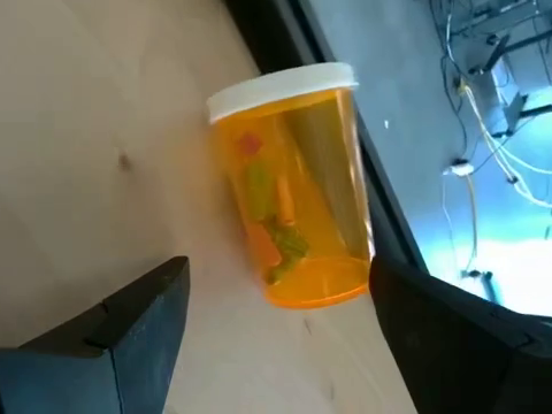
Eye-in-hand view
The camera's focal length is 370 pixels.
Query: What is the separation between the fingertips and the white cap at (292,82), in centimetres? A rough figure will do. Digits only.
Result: 5
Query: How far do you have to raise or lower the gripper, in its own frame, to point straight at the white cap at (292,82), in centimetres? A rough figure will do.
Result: up by 5
